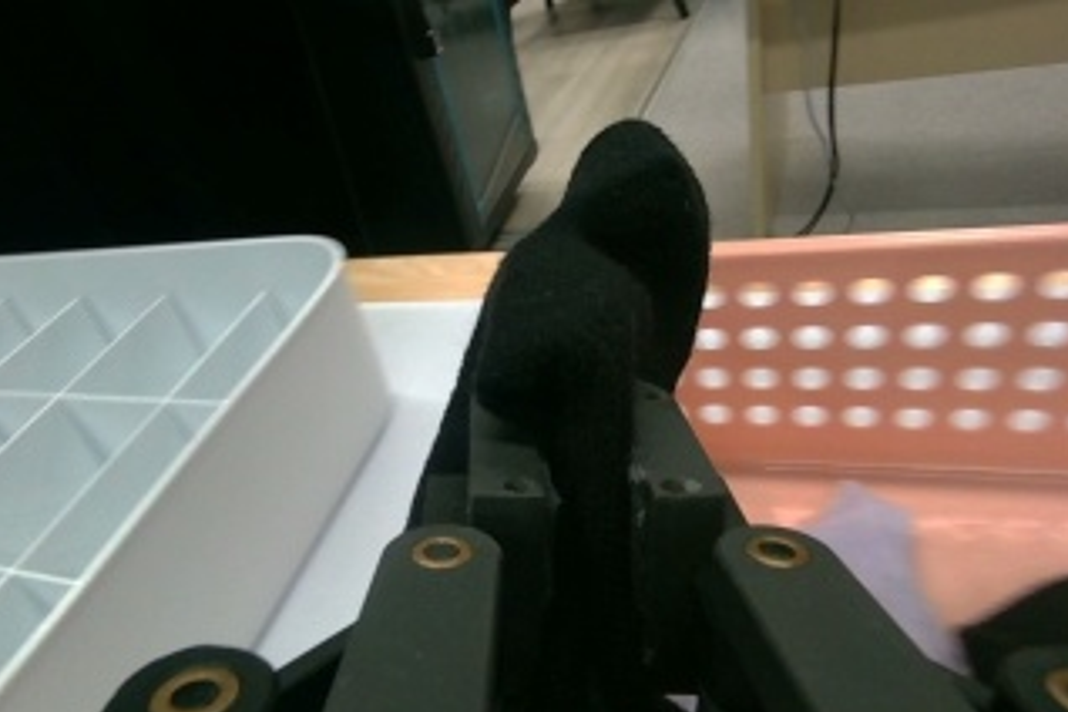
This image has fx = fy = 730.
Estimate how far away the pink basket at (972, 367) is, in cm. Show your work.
Real span ≈ 10.4 cm
Edges: (946, 233), (968, 619)
Span in pixels = √((968 − 946)² + (619 − 233)²) = 387 px
Distance from the camera = focal length × real span / span in pixels = 730 × 10.4 / 387 = 19.6 cm
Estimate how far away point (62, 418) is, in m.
0.31
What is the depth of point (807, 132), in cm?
147.1
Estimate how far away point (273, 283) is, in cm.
32.7
